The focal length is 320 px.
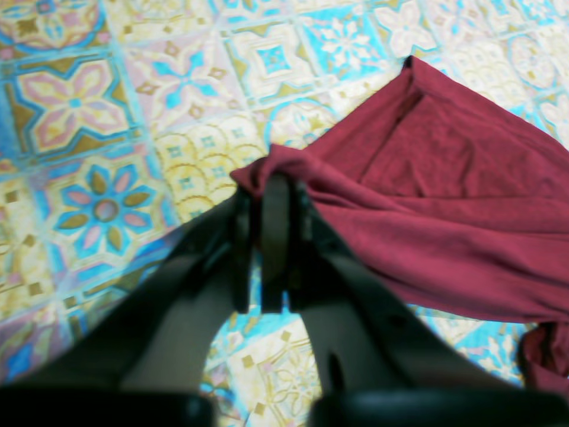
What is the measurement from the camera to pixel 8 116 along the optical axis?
0.763 feet

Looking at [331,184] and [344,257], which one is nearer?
[344,257]

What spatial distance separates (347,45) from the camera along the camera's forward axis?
0.35m

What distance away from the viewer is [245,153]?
0.925ft

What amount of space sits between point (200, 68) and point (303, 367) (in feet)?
0.89

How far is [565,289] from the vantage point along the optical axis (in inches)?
13.17

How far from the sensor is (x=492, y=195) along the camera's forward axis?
350mm

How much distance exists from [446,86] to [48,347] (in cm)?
44.1

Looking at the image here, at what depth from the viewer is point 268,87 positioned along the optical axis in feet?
1.01

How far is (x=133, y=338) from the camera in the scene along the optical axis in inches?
2.23

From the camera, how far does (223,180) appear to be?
0.27m

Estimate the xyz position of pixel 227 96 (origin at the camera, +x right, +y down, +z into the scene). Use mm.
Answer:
(-52, -106, 293)

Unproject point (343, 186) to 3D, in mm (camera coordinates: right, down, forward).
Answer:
(47, -22, 265)

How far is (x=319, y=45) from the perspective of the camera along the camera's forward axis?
34.2cm

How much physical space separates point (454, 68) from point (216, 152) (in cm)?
31.2

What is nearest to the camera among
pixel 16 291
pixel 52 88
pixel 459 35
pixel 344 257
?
pixel 344 257

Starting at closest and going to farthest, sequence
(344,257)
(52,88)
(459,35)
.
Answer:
(344,257) < (52,88) < (459,35)

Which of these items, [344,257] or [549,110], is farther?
[549,110]

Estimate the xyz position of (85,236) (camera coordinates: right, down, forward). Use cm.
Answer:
(-14.4, 1.7, 22.6)

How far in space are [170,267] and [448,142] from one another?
0.35 m

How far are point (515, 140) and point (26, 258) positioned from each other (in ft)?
1.59

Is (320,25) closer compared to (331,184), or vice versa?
(331,184)

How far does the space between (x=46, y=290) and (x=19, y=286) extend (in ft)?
0.06
